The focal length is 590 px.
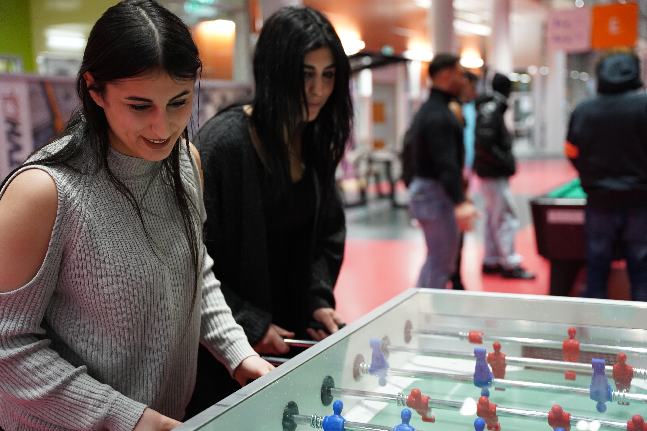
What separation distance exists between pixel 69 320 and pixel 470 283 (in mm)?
4326

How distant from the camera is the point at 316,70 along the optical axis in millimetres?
1655

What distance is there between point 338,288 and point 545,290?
1.69 metres

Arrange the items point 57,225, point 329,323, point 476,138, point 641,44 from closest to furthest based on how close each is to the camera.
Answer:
point 57,225, point 329,323, point 476,138, point 641,44

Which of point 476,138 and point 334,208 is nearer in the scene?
point 334,208

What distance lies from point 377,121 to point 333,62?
48.5 feet

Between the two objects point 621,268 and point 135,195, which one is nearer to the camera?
point 135,195

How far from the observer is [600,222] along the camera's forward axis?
3568 mm

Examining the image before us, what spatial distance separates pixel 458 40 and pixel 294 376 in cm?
1430

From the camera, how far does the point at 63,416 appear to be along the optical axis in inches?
39.3

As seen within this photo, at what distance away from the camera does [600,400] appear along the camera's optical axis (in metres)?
1.24

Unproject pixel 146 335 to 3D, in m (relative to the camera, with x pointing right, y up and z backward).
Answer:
(-0.34, -0.23, -1.13)

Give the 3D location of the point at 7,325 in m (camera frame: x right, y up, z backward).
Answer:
(-0.51, -0.18, -0.96)

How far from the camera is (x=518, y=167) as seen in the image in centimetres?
1612

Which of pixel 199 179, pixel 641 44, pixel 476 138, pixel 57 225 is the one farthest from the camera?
pixel 641 44

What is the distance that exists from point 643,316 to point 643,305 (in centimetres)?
3

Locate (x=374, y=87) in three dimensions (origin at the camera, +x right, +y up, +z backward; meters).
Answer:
(1.40, 3.48, -15.97)

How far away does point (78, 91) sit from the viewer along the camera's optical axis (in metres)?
1.07

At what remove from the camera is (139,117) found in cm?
103

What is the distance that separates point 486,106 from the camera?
4926 millimetres

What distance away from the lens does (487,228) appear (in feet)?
17.0

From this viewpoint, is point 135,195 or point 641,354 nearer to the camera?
point 135,195

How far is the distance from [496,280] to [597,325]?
12.0 feet
